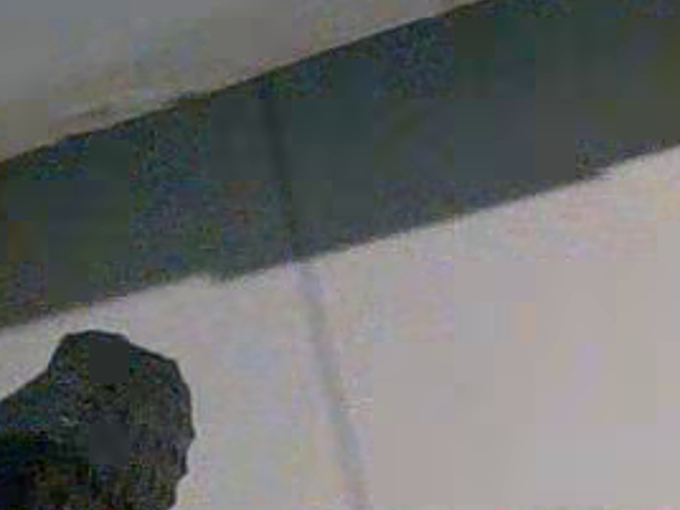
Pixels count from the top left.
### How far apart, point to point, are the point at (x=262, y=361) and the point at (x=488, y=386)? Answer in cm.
Roughly 15.4 cm in a straight line.

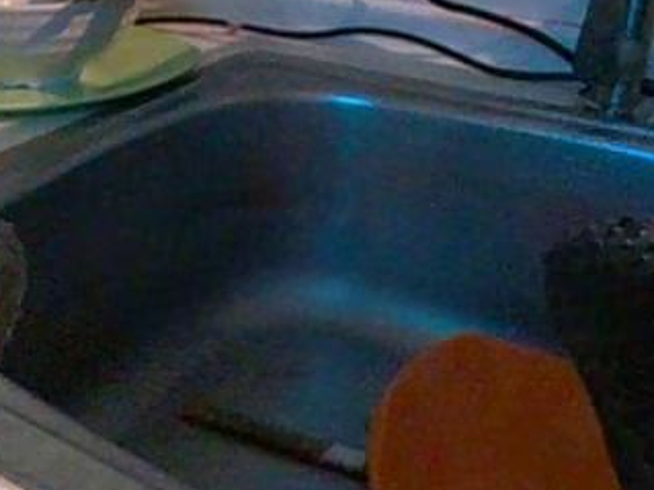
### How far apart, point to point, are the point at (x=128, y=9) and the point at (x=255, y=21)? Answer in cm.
Roughly 18.7 cm in a straight line.

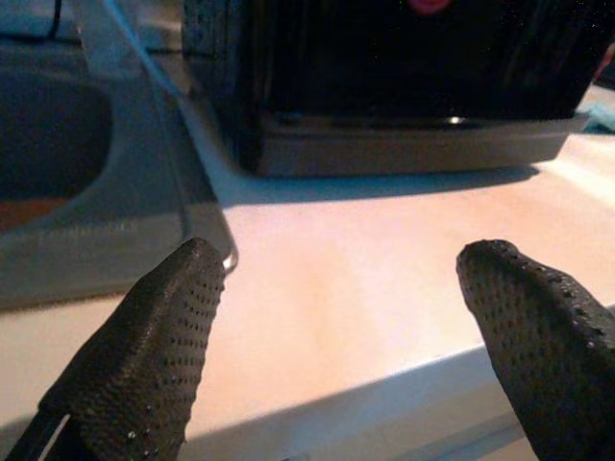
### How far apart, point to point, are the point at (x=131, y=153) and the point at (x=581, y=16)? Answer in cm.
Roughly 36.1 cm in a straight line.

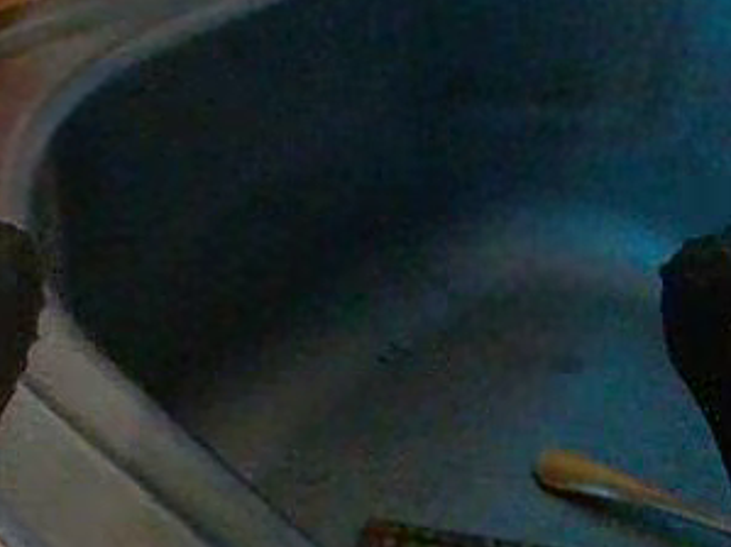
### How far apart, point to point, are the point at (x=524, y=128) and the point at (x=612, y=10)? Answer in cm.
Roughly 6.4 cm in a straight line.

